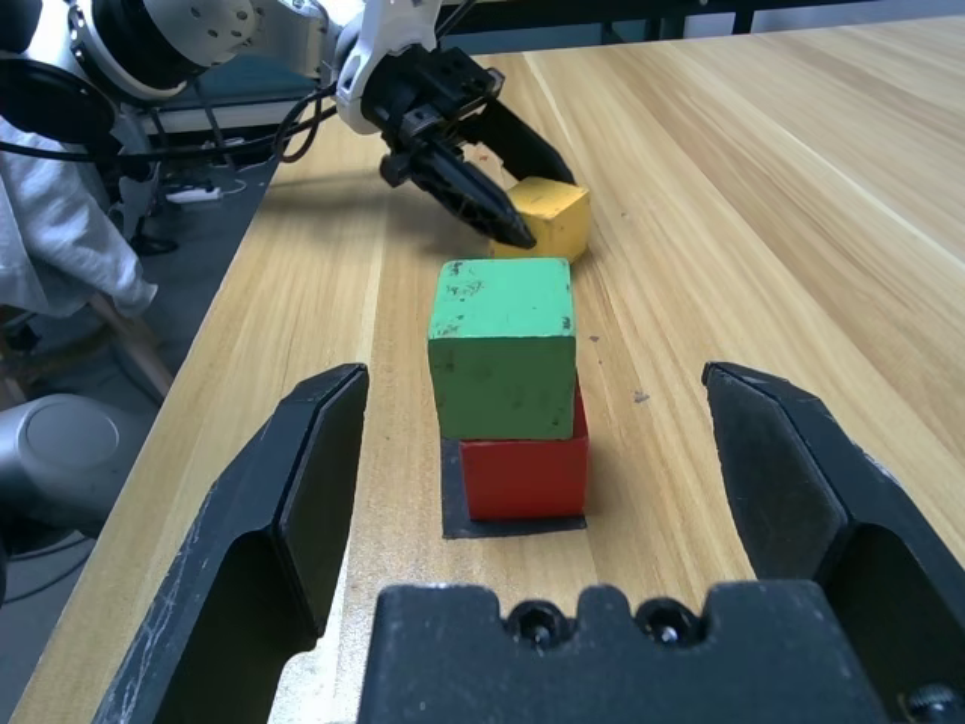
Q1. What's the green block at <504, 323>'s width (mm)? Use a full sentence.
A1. The green block at <504, 323> is approximately 38 millimetres in width.

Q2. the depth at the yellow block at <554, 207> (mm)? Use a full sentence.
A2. The z-distance from the camera to the yellow block at <554, 207> is 295 millimetres.

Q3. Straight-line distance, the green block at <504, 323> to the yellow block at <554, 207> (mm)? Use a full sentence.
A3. The real-world distance between the green block at <504, 323> and the yellow block at <554, 207> is approximately 156 millimetres.

